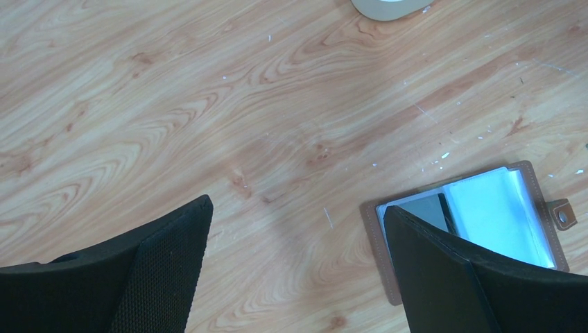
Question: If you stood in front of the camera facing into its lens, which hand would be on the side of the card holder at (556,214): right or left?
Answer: left

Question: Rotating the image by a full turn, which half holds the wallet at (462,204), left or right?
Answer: right

